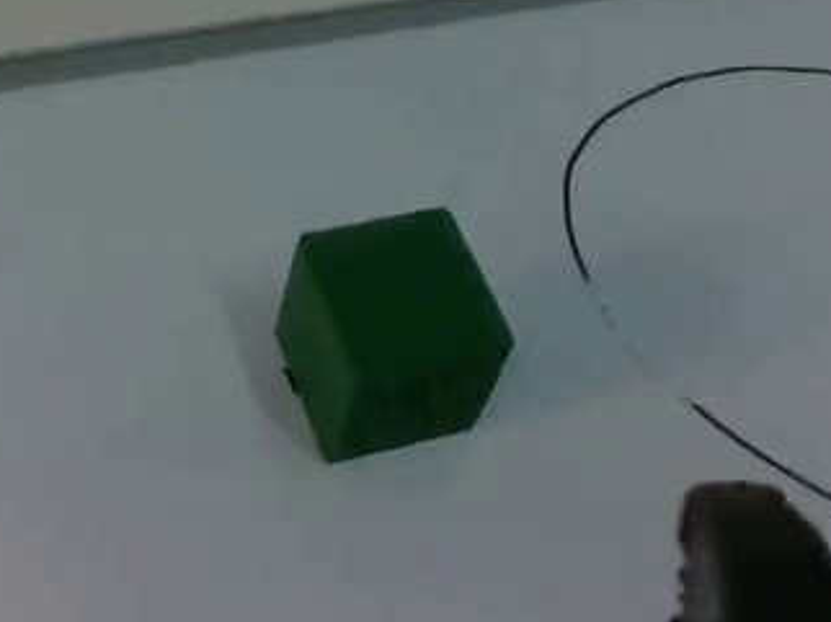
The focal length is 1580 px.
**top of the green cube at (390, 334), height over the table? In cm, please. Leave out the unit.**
5.8

